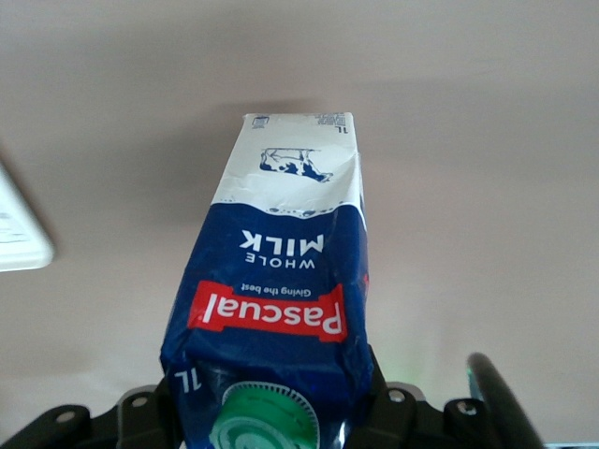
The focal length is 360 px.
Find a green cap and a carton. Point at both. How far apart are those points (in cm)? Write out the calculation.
Green cap: pixel (267, 416), depth ≈ 9.5 cm
Carton: pixel (281, 308), depth ≈ 11.1 cm
Offset in the image plane ≈ 2.5 cm
Depth offset = 11.1 - 9.5 = 1.6 cm
Total distance = sqrt(offset in the image plane^2 + depth offset^2) = sqrt(2.5^2 + 1.6^2) = 3.0 cm
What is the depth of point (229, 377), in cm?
9.9
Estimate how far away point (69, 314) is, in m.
0.534
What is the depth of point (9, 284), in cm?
50.3
